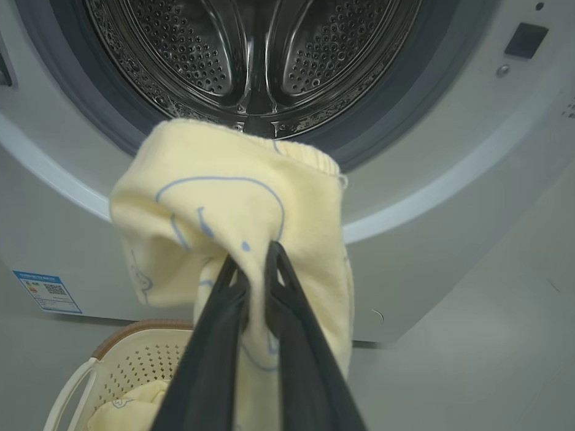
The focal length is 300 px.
(1) I'm trying to tell which is farther from the camera, pixel [130, 335] or pixel [50, 360].
a) pixel [50, 360]
b) pixel [130, 335]
Solution: a)
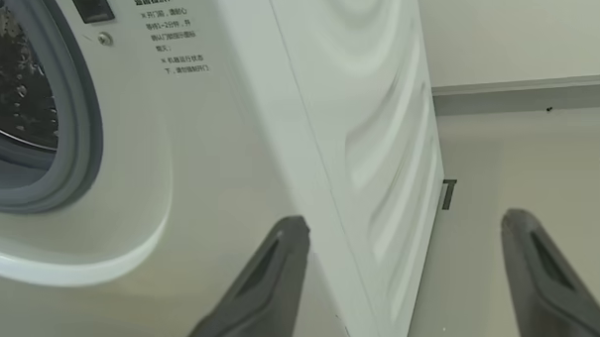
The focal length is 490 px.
(2) I'm trying to tell which is farther from the camera, pixel [358, 155] or pixel [450, 227].
a) pixel [358, 155]
b) pixel [450, 227]
Solution: b)
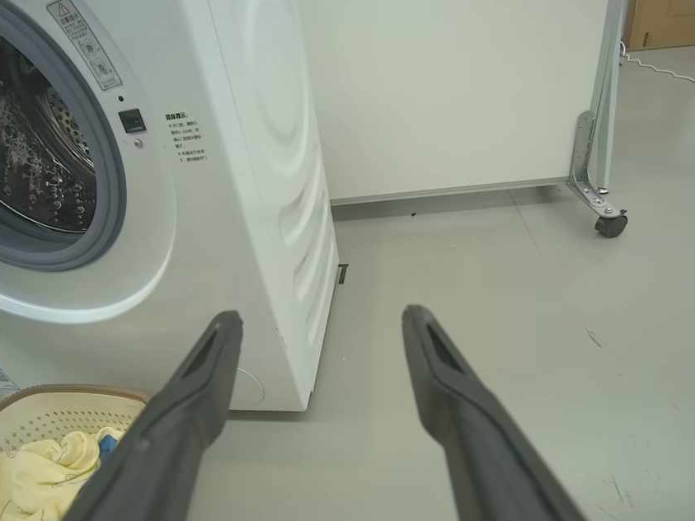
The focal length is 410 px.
(3) I'm trying to tell which is farther from the camera, pixel [296, 128] or pixel [256, 65].
a) pixel [296, 128]
b) pixel [256, 65]
Solution: a)
